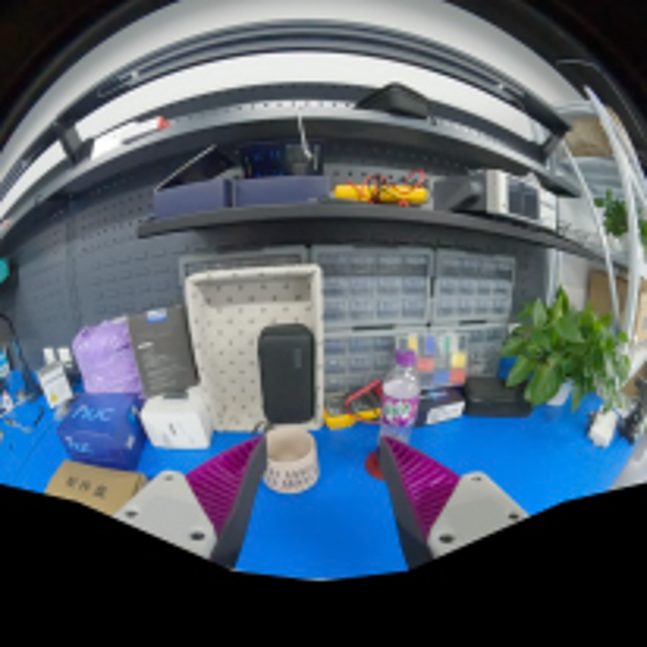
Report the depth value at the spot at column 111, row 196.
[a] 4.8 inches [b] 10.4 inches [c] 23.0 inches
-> [c]
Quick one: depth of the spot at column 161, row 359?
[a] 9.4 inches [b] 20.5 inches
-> [b]
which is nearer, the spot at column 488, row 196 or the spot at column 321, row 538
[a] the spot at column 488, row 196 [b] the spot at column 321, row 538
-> [b]
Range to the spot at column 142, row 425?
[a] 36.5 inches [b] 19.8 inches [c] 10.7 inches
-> [b]
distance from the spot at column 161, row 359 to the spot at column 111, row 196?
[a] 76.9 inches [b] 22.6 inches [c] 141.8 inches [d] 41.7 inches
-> [b]
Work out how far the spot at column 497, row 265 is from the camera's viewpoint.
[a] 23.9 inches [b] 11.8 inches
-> [a]
